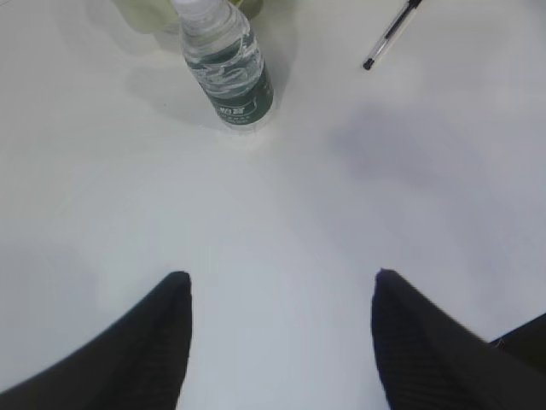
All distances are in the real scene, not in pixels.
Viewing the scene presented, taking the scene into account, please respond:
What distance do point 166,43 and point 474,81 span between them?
0.321 metres

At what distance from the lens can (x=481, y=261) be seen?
36.2 centimetres

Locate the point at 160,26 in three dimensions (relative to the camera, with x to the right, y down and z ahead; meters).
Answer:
(-0.119, -0.175, 0.446)

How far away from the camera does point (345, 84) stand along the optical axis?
1.389 feet

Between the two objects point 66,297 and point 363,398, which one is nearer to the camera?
point 363,398

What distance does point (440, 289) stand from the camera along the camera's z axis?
361 mm

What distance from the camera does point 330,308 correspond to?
1.213 ft

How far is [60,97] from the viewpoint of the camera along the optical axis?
1.534ft

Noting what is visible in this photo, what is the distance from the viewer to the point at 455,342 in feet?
0.266

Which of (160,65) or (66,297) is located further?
(160,65)

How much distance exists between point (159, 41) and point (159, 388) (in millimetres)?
441

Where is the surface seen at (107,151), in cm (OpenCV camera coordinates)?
(-17.4, -4.2, 44.2)

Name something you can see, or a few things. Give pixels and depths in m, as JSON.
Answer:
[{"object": "bottle", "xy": [227, 64], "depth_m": 0.310}, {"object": "loose pen", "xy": [390, 33], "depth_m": 0.430}]

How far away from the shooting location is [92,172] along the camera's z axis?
0.438 metres

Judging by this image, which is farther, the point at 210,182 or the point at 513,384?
the point at 210,182

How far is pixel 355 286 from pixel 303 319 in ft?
0.177

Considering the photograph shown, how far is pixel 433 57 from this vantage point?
0.417 meters
